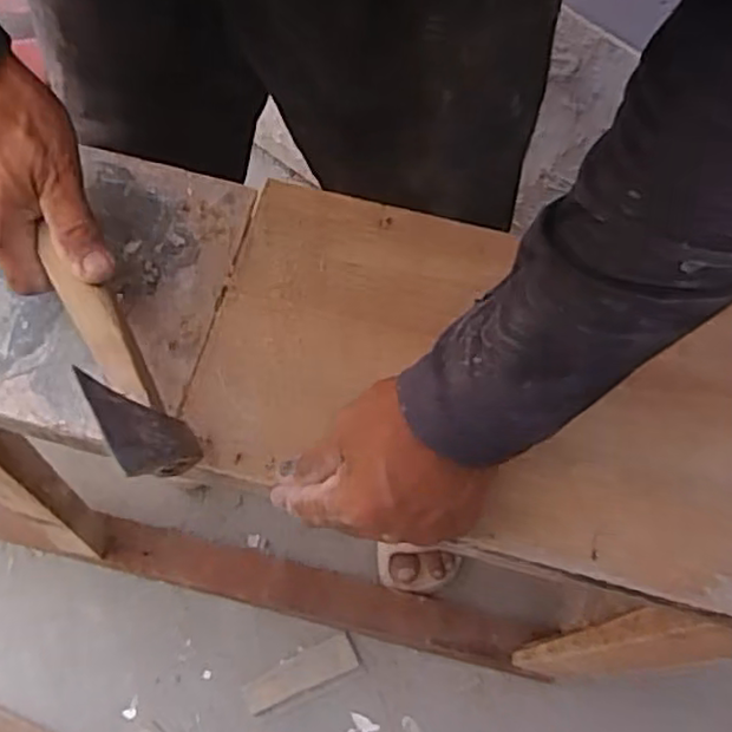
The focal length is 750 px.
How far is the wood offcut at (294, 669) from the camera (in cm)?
99.3
